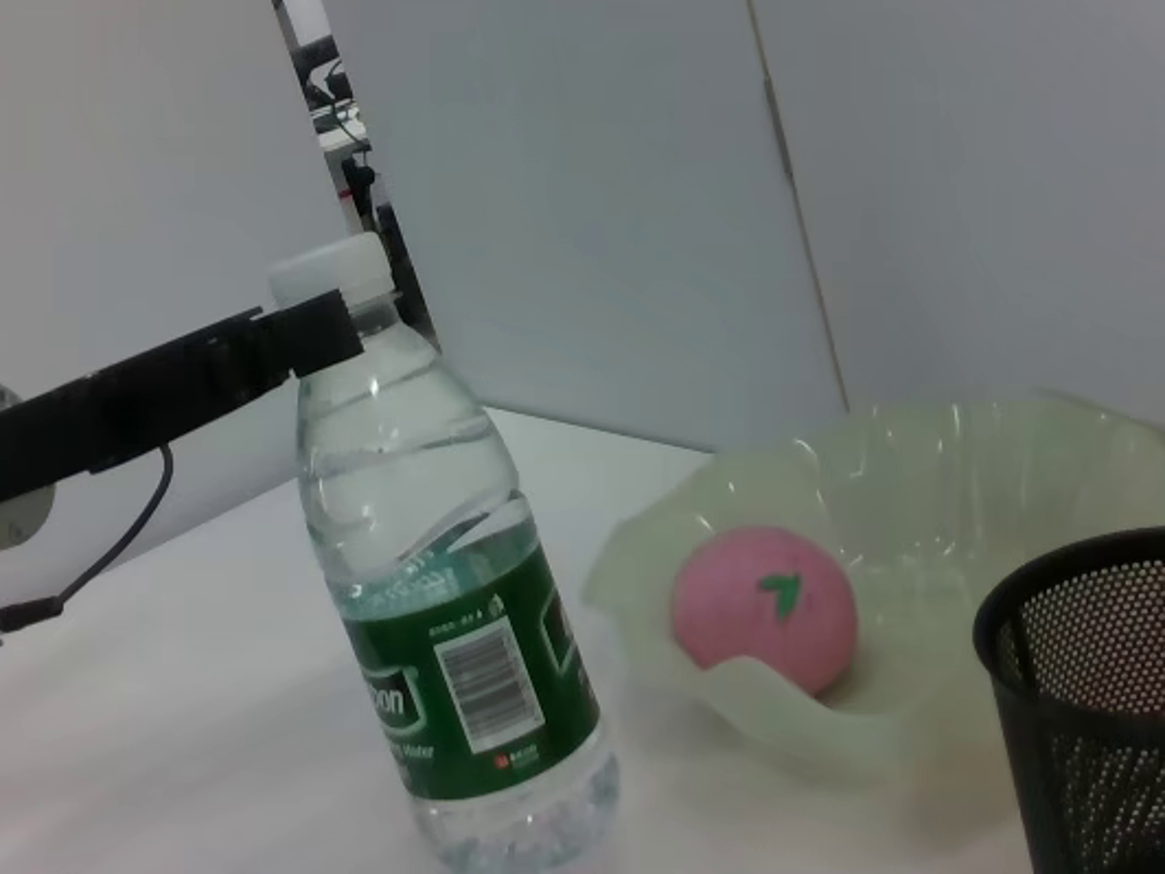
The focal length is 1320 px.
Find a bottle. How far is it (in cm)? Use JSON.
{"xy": [454, 645], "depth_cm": 39.1}
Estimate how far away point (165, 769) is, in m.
0.59
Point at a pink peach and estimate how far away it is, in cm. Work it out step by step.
Location: (765, 610)
Opposite edges: (676, 582), (857, 626)
Apparent size = √((857 − 676)² + (626 − 582)²) = 186 px
Real size ≈ 6.6 cm
Depth = focal length × real size / apparent size = 1320 × 6.6 / 186 = 46.8 cm
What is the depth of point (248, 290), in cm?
89.5
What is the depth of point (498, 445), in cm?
40.5
